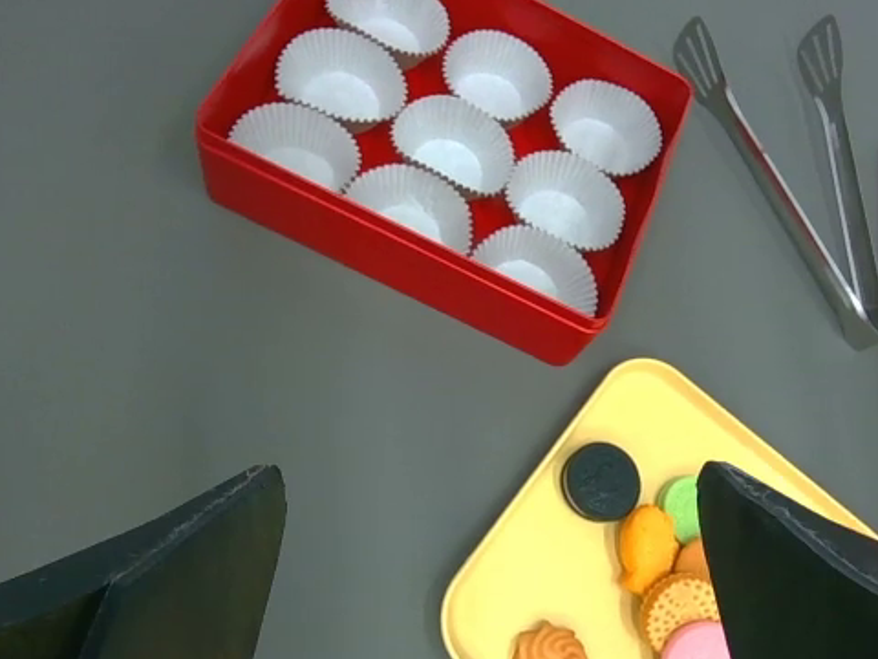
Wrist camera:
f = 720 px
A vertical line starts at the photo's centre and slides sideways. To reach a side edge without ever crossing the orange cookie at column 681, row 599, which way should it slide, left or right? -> Left
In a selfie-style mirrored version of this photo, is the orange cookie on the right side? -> No
